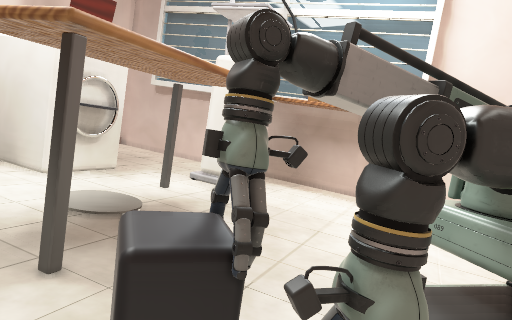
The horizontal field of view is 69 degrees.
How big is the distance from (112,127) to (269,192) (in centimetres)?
129.3

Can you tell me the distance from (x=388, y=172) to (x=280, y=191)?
111.18 inches

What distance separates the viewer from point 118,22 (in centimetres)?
427.8

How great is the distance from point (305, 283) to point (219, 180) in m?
0.236

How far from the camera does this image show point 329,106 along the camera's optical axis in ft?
9.988

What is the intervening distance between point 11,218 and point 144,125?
9.956ft

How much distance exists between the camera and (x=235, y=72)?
0.423 metres

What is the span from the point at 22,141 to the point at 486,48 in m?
3.482

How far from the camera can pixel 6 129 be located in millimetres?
2471

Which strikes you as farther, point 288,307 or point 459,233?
point 288,307

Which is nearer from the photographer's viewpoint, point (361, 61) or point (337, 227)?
point (361, 61)

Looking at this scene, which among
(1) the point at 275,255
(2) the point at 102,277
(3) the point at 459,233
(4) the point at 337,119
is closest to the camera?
(3) the point at 459,233

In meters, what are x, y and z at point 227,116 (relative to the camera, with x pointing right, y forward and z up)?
(-0.033, 0.425, 0.050)

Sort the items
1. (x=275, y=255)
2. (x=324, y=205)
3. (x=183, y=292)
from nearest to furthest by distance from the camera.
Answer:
(x=183, y=292) → (x=275, y=255) → (x=324, y=205)

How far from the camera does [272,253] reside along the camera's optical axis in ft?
5.179

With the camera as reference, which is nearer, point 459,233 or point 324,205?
point 459,233

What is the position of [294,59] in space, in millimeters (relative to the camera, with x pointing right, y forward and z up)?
(45, 431, 116)

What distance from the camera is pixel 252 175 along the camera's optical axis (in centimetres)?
41.3

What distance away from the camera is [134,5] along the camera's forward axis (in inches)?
174.92

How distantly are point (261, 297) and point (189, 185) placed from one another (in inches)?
65.36

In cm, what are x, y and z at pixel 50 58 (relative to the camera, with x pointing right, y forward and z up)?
(-125.6, 227.4, 62.0)

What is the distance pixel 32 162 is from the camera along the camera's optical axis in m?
2.370

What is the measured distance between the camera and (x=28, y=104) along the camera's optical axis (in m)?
2.371
